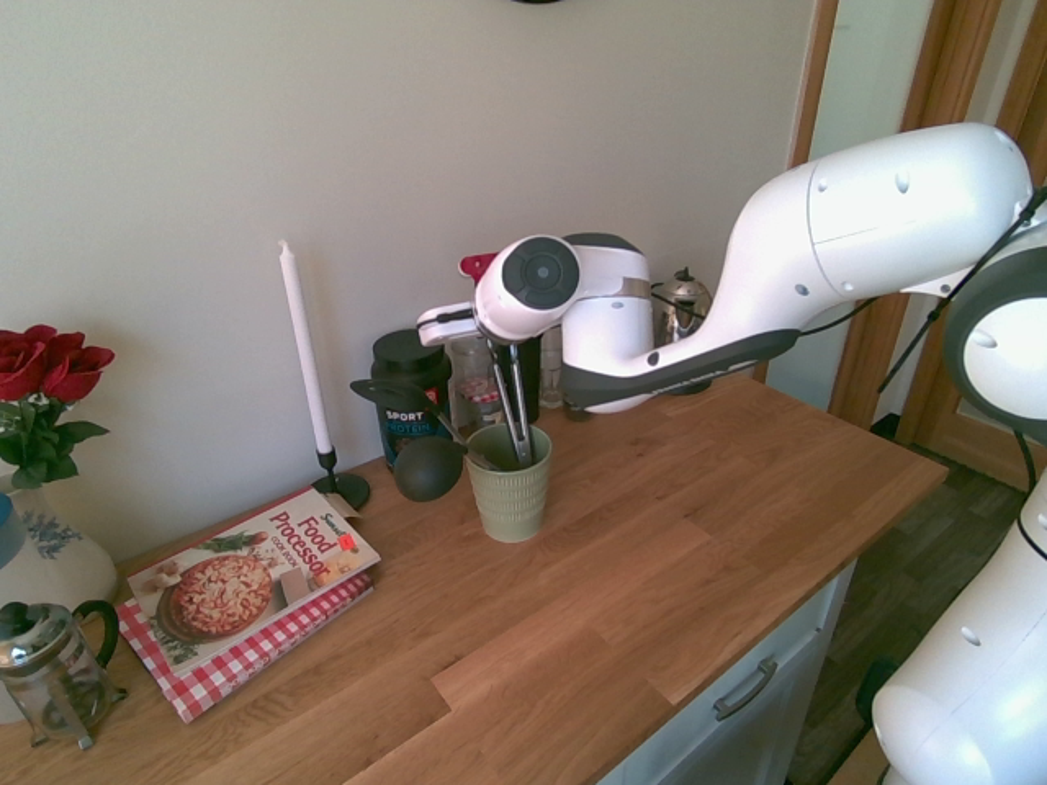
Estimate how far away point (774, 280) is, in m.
0.489
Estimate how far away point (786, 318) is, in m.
0.508
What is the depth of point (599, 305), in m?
0.646
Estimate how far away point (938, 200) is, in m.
0.401
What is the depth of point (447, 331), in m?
0.752
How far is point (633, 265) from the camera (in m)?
0.654
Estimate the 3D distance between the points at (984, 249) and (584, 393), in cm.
34.7
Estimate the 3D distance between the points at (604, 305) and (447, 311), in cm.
20.1
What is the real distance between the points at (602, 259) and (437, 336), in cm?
22.4
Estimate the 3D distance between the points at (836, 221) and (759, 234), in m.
0.059
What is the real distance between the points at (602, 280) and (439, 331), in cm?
21.7
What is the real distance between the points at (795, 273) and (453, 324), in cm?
39.5
